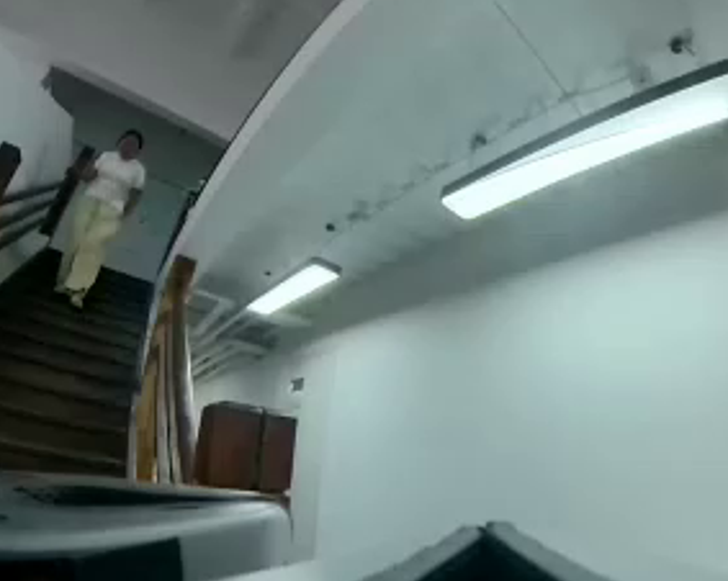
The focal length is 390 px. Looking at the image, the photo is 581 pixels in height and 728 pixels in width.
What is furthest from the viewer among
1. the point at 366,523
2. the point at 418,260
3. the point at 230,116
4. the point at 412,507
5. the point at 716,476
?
the point at 230,116

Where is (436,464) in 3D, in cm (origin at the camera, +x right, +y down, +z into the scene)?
(34.6, 92.1, 191.5)

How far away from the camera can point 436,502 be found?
71.97 inches

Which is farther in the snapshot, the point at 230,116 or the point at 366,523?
the point at 230,116

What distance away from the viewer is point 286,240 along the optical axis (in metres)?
2.82

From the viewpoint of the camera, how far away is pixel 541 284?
174.3cm

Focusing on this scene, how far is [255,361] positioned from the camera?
478.8 centimetres

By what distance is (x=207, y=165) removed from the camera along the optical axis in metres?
5.30

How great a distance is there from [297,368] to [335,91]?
9.287ft

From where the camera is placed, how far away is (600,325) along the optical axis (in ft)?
4.61

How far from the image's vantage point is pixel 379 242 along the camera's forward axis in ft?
8.82

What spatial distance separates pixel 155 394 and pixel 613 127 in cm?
269.9

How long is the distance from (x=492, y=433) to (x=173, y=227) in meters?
4.70

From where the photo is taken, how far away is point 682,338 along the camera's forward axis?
1.09 meters

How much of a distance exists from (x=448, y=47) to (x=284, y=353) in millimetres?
3371

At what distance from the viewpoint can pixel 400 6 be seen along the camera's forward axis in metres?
0.99

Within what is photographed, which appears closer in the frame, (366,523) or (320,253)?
(366,523)

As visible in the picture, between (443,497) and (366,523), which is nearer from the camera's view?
(443,497)

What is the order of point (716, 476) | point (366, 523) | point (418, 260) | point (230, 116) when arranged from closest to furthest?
point (716, 476) → point (366, 523) → point (418, 260) → point (230, 116)

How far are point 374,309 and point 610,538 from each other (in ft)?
7.15

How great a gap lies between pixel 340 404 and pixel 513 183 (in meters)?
2.11

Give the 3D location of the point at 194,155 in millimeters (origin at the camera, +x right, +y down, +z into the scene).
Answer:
(-2321, -1788, 5264)

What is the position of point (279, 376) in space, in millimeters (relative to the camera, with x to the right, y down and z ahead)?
(-881, 858, 4023)
